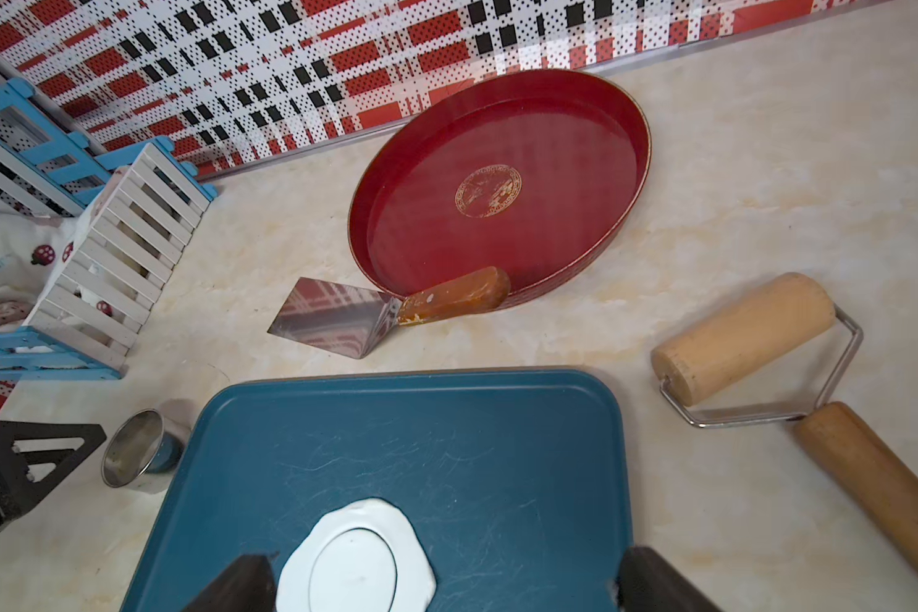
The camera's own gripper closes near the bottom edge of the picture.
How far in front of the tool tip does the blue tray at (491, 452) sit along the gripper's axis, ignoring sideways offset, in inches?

6.6 inches

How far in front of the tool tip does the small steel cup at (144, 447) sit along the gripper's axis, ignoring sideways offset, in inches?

9.4 inches

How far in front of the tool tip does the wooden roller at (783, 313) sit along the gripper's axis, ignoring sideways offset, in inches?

6.4 inches

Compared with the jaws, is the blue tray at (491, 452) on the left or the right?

right

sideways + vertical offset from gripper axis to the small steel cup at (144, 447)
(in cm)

left: 27.5 centimetres and down: 16.0 centimetres

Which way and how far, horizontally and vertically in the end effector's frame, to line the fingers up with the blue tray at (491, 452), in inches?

right: 1.4 inches and down: 4.1 inches

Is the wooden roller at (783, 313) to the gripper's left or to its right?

right

